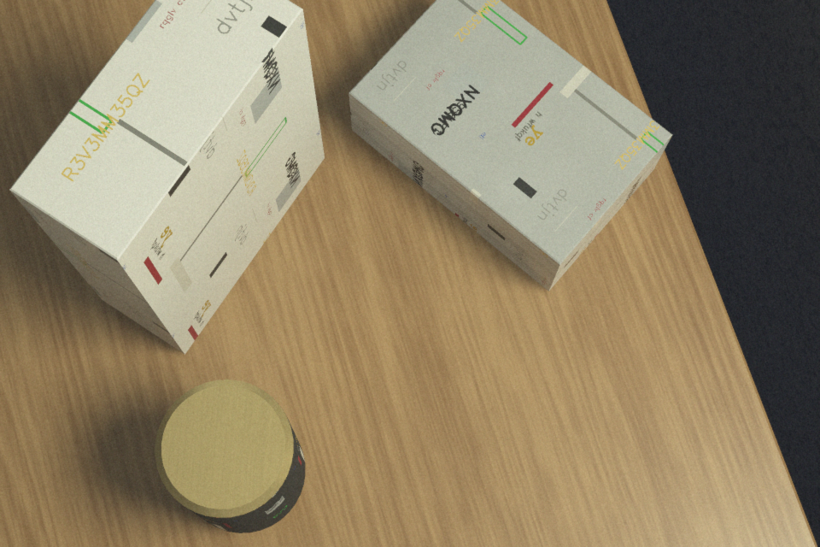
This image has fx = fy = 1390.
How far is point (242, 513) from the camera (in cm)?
73.5
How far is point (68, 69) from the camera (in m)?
0.915
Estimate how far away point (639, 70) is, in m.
1.433
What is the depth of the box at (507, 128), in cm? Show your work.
Actual size ≈ 16.9 cm
Edges: (399, 39), (613, 215)
Size in pixels = √((613 − 399)² + (215 − 39)²) = 277 px
Distance = focal length × actual size / size in pixels = 1390 × 16.9 / 277 = 84.8 cm
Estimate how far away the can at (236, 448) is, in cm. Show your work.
Actual size ≈ 7.3 cm
Edges: (194, 513), (272, 396)
Size in pixels = √((272 − 194)² + (513 − 396)²) = 141 px
Distance = focal length × actual size / size in pixels = 1390 × 7.3 / 141 = 72.0 cm
